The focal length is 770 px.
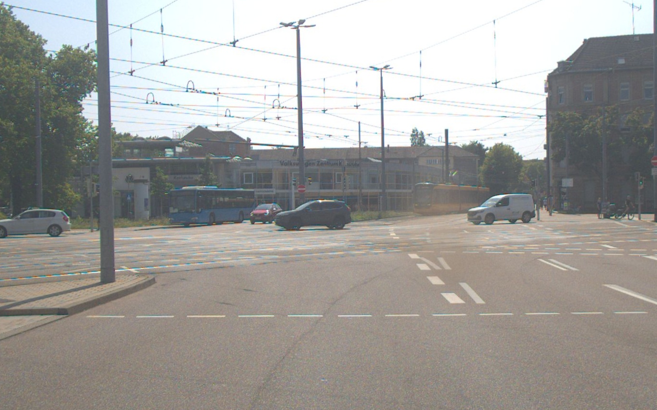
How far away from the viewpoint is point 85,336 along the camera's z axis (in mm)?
9216

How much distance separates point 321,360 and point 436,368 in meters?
1.19

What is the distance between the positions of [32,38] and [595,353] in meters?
81.8

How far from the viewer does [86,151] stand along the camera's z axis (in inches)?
3112

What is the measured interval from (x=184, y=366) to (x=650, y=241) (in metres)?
24.1

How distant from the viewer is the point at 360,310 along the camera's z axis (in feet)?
38.0

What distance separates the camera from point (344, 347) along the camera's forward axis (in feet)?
27.7

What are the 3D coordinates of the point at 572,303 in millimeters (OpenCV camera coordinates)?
(3935, 1512, 12344)

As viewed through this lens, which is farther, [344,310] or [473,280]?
[473,280]

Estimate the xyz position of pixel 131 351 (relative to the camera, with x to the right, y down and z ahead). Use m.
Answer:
(-2.09, 1.49, 8.29)

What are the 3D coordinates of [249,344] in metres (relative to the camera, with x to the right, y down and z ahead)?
(-0.87, 1.48, 8.65)

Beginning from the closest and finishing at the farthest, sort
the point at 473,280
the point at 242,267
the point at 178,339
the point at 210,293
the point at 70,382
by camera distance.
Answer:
the point at 70,382, the point at 178,339, the point at 210,293, the point at 473,280, the point at 242,267

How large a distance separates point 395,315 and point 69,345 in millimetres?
4476

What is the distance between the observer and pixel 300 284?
1510 cm

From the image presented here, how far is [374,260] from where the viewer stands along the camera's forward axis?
20.6m

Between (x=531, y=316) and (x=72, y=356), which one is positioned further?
(x=531, y=316)

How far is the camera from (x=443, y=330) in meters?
9.73

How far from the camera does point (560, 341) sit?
887 cm

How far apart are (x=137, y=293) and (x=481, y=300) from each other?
5.93 m

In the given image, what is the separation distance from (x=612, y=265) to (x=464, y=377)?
44.8 feet

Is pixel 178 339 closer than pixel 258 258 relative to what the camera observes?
Yes

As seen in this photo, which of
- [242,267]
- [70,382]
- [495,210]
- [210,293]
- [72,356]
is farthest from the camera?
[495,210]

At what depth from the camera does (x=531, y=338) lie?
29.5ft
